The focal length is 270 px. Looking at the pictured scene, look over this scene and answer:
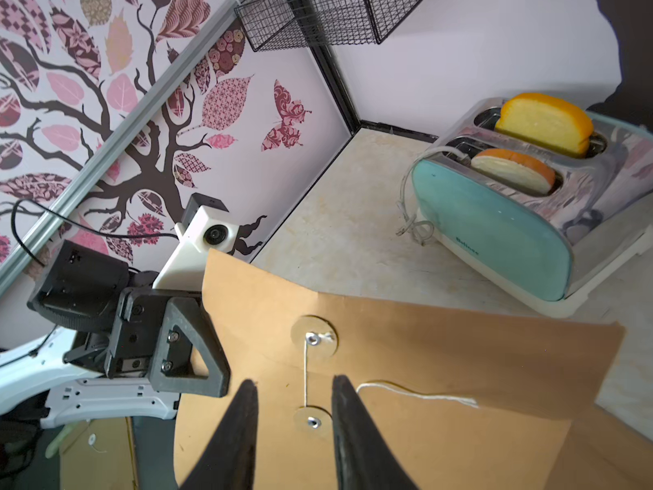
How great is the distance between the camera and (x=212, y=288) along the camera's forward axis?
0.589ft

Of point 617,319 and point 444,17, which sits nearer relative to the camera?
point 617,319

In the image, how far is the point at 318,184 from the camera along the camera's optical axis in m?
0.836

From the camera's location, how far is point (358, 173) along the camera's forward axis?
0.786m

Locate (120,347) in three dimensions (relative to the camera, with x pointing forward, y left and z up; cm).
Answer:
(18.3, 15.0, -6.9)

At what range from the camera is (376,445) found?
68mm

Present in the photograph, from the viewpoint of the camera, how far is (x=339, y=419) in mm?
83

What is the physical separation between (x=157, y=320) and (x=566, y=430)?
0.235m

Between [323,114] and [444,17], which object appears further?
[323,114]

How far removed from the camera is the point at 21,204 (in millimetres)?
468

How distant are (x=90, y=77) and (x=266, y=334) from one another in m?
0.627

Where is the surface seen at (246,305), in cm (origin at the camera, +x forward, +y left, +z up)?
(15.7, 4.8, -3.3)

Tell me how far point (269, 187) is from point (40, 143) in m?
0.521

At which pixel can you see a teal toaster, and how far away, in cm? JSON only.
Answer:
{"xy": [496, 237], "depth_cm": 41.6}

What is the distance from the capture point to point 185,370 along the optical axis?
0.653 ft

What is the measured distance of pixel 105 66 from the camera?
1.548 ft

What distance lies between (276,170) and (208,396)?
28.20 inches

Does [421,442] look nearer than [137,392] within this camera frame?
Yes
